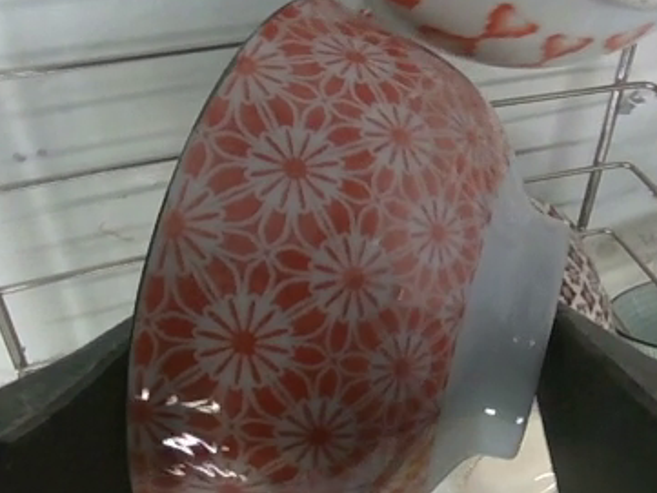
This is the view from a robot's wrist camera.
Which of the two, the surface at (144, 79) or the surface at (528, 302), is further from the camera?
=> the surface at (144, 79)
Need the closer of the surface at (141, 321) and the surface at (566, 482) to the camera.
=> the surface at (141, 321)
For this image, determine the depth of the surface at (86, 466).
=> around 9.9 cm
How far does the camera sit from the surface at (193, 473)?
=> around 10.0 cm
